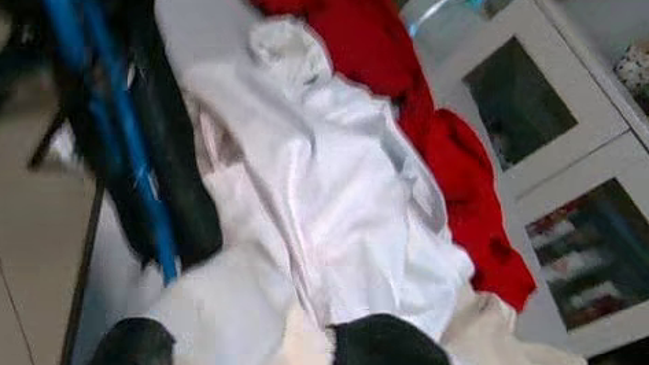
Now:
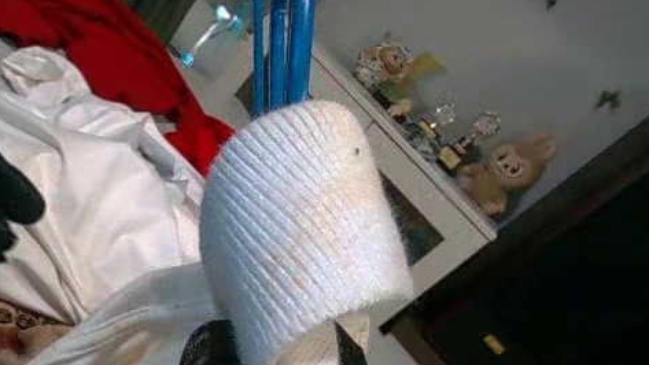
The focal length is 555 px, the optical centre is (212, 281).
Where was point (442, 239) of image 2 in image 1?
out of view
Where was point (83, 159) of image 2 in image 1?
[331, 149]
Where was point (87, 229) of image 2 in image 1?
[323, 220]
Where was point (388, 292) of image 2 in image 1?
moved
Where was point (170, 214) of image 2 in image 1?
[403, 215]
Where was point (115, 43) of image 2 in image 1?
[357, 18]
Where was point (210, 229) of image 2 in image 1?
moved
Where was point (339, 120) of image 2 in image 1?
moved
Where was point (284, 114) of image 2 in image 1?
moved
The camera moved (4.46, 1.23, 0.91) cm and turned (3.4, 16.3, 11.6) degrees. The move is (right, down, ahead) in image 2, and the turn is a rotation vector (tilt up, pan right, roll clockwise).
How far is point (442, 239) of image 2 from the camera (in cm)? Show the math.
Same point in image 1: out of view, so can't triangulate
Estimated depth ≈ 120.5 cm
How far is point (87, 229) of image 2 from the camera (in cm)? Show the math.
Same point in image 1: (323, 220)
Lens distortion: small
With the camera's turn undone = (323, 220) rotated by (-3.4, -16.3, -11.6) degrees = (153, 249)
Disparity in x = 153 - 87 = 66 px
Pixels from centre = 153 - 212 = -59 px
Depth = (focal length × move right - pixels from centre × move ahead) / disparity = (555 × 4.46 - (-59) × 0.91) / 66 = (2475.3 - (-53.69)) / 66 = 2528.99 / 66 = 38.3 cm
